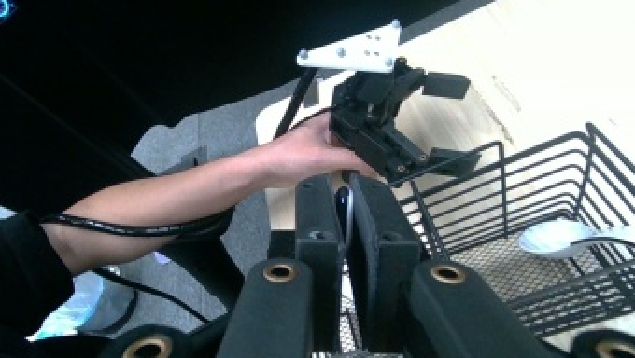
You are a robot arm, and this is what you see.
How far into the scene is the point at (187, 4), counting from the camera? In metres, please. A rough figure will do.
1.07
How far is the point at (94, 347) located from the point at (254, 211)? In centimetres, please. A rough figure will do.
88
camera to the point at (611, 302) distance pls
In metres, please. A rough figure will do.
0.28
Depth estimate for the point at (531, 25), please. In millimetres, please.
468
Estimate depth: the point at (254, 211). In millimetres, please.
1313
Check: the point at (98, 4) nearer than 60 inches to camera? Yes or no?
Yes
